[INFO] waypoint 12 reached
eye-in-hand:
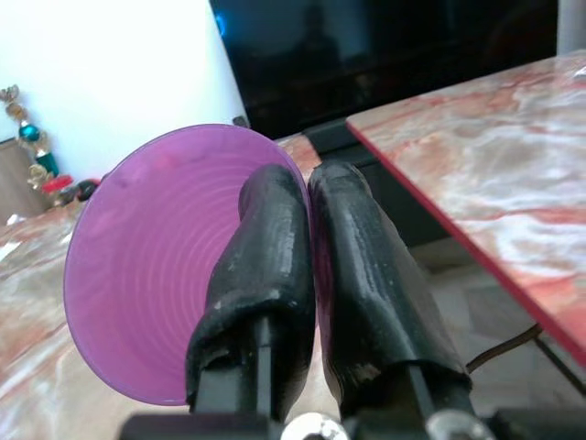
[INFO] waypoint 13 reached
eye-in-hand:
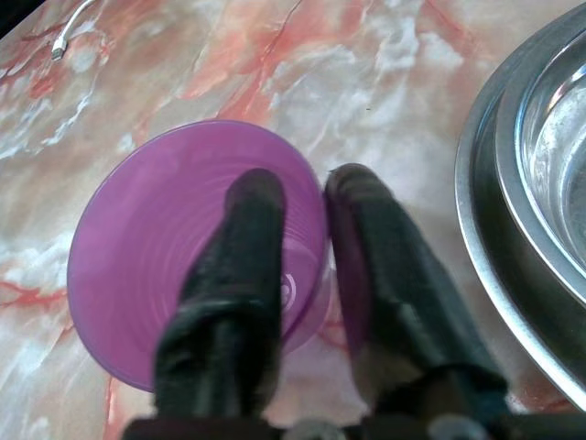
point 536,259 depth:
10.2cm
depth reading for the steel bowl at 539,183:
12.8cm
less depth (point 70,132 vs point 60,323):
point 60,323
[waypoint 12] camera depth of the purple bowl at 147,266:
11.4cm
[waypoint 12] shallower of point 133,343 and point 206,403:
point 206,403
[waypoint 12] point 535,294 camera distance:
26.0cm
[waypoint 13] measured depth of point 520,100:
12.1cm
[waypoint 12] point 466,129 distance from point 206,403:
62.3cm
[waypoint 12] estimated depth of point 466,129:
57.9cm
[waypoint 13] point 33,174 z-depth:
33.6cm
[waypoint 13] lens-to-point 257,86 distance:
26.5cm
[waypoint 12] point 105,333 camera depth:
9.5cm
